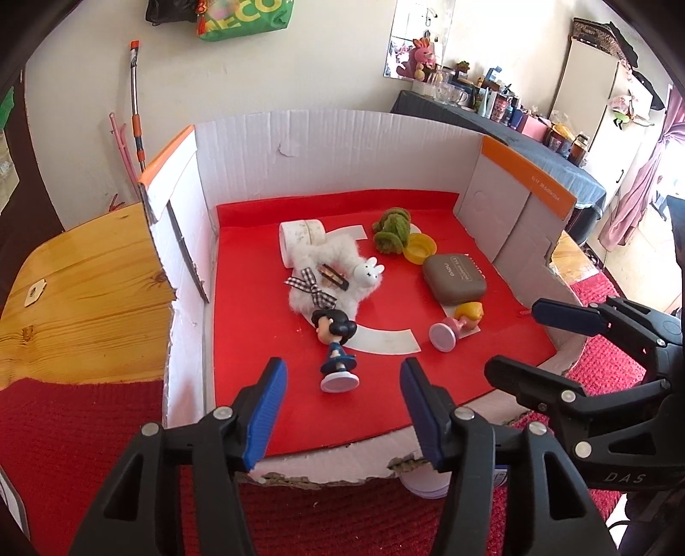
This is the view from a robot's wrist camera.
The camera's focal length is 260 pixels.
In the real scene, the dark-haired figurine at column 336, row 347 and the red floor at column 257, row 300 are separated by 2.9 inches, point to point.
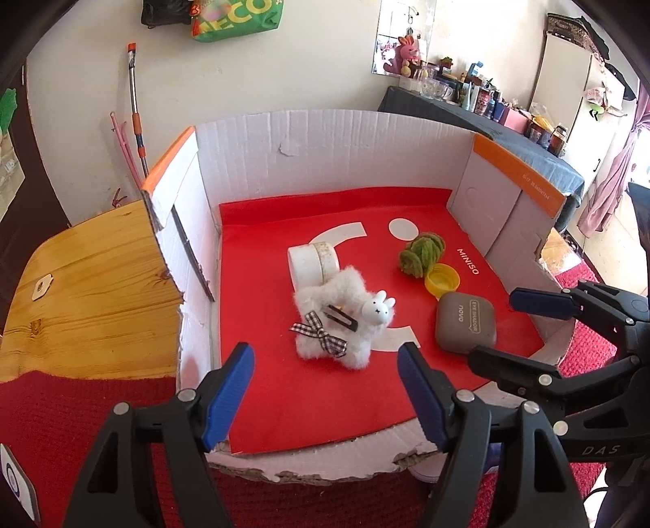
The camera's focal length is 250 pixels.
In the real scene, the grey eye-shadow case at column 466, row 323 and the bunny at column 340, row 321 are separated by 3.6 inches, point to point.
